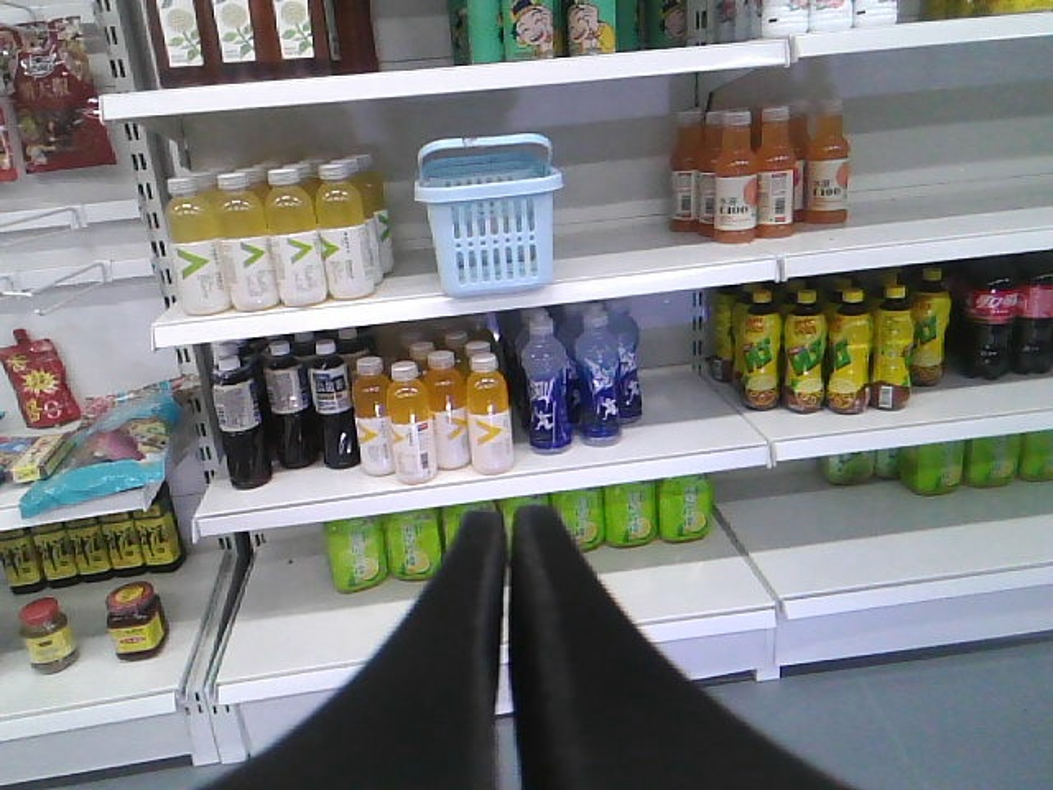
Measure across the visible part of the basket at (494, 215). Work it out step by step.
Actual span ≈ 15.3 cm
Edge pixels: (426, 220), (553, 211)
Span in pixels = sqrt((553 - 426)^2 + (220 - 211)^2) = 127 px
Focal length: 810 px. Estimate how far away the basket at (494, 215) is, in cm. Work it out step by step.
Depth = focal length * actual span / span in pixels = 810 * 15.3 / 127 = 97.6 cm
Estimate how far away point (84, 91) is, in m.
1.217
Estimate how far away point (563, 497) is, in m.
1.299
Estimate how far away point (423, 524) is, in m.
1.267
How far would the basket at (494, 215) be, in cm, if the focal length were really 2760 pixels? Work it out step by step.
Depth = focal length * actual span / span in pixels = 2760 * 15.3 / 127 = 332.5 cm
